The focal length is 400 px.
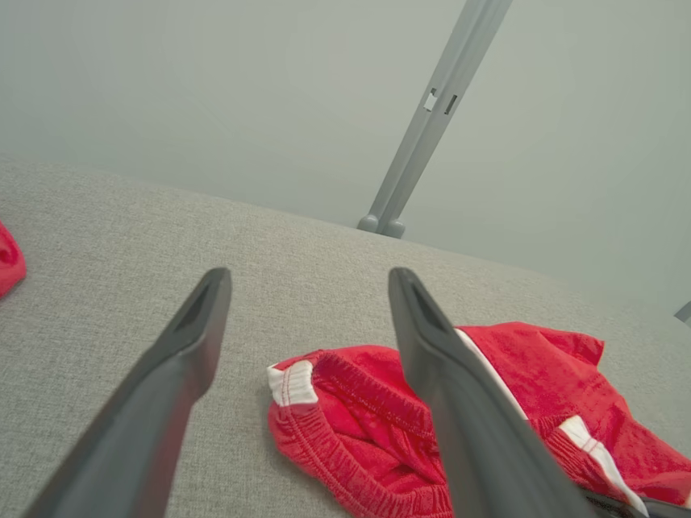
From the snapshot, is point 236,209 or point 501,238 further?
point 501,238

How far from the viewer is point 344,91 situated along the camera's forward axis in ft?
2.191

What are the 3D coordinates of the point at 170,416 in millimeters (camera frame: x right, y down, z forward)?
(-30, 27, 65)

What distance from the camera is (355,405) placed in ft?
0.761

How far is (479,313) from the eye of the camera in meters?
0.401

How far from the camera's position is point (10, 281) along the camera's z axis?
219 mm

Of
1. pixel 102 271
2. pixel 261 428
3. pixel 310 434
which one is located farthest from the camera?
pixel 102 271

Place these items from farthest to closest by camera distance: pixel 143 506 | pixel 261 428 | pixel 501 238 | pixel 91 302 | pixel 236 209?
pixel 501 238 > pixel 236 209 > pixel 91 302 > pixel 261 428 > pixel 143 506

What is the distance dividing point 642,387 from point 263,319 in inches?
14.85

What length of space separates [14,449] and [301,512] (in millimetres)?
142

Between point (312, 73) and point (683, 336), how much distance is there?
0.664 metres

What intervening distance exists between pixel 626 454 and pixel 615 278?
947 mm

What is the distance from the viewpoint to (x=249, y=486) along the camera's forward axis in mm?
195

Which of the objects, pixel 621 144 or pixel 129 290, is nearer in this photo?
pixel 129 290

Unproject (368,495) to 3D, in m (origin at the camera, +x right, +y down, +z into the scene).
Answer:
(0.012, 0.117, 0.194)

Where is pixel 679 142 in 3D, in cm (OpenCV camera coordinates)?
(68.3, -24.0, 85.5)

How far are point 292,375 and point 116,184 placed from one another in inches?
11.86

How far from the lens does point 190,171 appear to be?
70.3cm

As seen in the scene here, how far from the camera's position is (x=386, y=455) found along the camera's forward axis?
224 mm

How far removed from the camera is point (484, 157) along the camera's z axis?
0.796 m

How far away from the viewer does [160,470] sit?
61mm

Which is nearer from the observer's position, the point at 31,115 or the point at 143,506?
the point at 143,506

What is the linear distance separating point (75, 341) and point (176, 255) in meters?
0.108
